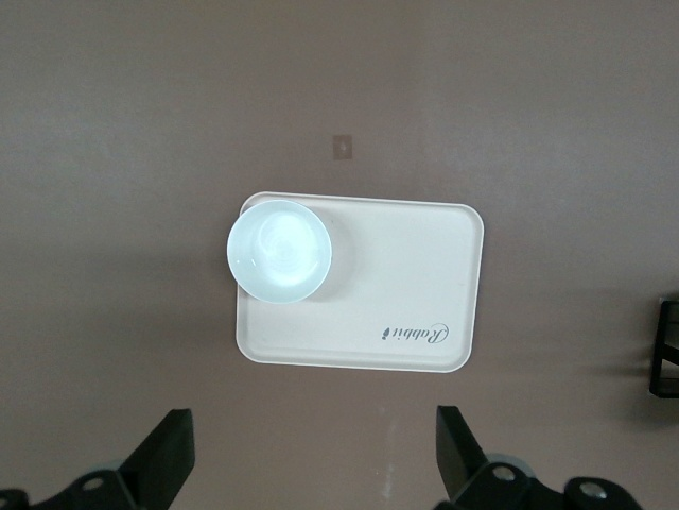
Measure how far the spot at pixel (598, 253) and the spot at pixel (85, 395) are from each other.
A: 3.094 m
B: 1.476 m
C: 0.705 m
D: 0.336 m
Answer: C: 0.705 m
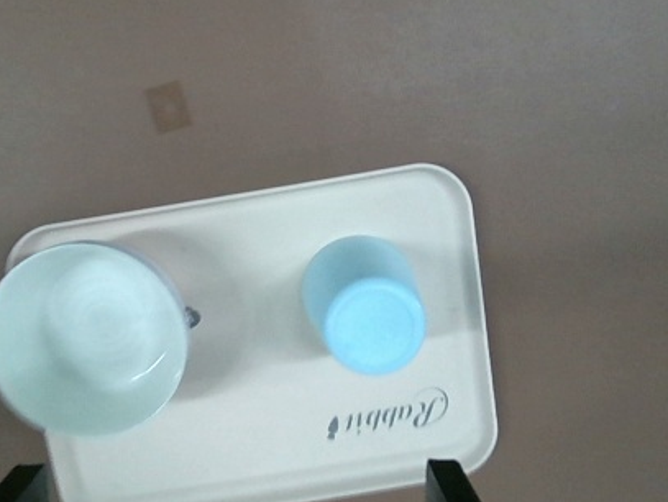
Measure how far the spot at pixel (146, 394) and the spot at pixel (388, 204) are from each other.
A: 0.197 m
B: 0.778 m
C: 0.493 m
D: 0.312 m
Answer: A: 0.197 m
